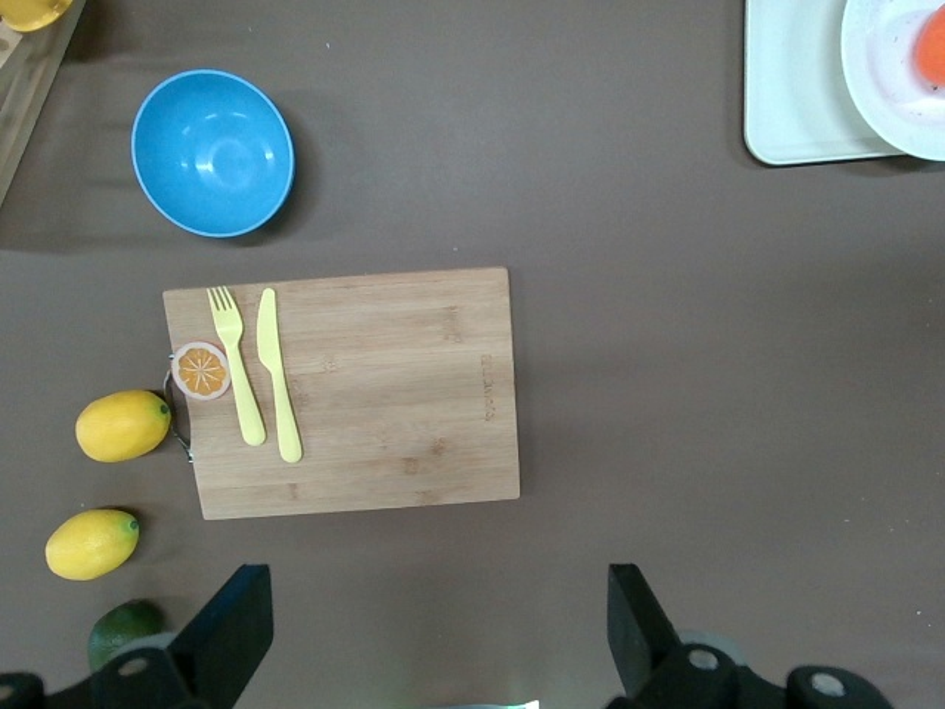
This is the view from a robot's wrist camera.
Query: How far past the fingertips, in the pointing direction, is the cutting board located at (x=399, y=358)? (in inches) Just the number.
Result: 15.7
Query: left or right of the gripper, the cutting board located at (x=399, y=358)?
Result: left
